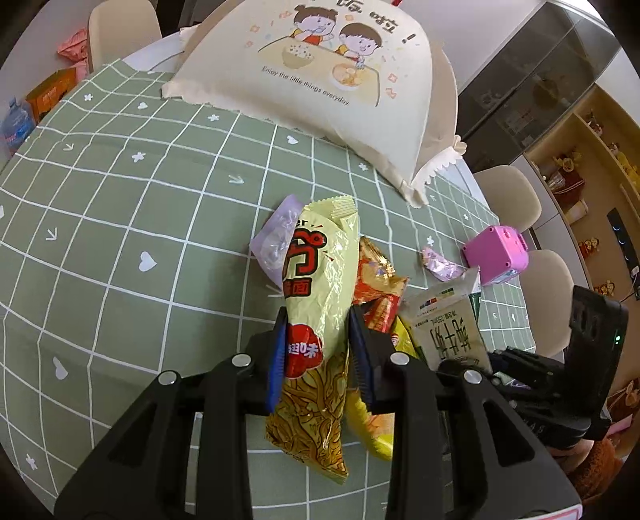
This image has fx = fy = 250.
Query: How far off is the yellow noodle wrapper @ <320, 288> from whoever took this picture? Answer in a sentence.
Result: The yellow noodle wrapper @ <320, 288> sits 0.114 metres from the camera.
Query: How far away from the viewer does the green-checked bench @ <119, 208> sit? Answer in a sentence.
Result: Measured from the camera, the green-checked bench @ <119, 208> is 0.144 metres away.
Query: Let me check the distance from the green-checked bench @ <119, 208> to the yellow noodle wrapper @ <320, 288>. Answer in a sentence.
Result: distance from the green-checked bench @ <119, 208> to the yellow noodle wrapper @ <320, 288> is roughly 0.168 metres
